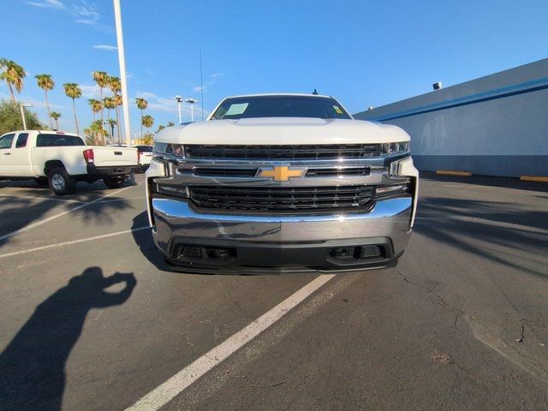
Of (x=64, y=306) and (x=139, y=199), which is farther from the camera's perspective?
(x=139, y=199)

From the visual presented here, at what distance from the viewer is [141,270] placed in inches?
147

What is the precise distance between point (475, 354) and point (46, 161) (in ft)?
37.1

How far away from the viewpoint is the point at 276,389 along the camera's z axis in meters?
1.93

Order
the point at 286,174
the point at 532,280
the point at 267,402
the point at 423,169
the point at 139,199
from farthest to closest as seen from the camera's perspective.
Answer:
the point at 423,169, the point at 139,199, the point at 532,280, the point at 286,174, the point at 267,402

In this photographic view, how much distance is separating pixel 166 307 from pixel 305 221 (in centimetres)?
154

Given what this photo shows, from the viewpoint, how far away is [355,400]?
185cm

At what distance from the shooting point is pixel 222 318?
270 centimetres

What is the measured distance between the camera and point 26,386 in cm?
194

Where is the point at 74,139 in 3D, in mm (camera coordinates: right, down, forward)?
(-6680, -2198, 10906)

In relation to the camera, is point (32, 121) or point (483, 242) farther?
point (32, 121)

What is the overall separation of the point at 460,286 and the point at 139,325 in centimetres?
303

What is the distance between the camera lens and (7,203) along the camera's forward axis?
841cm

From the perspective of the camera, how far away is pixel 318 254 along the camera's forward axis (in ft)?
7.83

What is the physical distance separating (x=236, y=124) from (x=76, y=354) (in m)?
2.05

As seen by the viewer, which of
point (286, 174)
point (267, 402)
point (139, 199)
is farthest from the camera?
point (139, 199)

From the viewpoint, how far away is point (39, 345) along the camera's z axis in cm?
234

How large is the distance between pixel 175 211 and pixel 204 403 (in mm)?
1303

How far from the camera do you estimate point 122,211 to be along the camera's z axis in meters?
7.30

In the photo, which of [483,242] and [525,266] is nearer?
[525,266]

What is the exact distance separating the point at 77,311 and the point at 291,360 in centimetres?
194

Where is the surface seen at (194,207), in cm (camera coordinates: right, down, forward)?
(-61, 2, 249)

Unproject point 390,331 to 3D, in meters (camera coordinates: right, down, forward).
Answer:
(0.89, 0.97, 2.50)
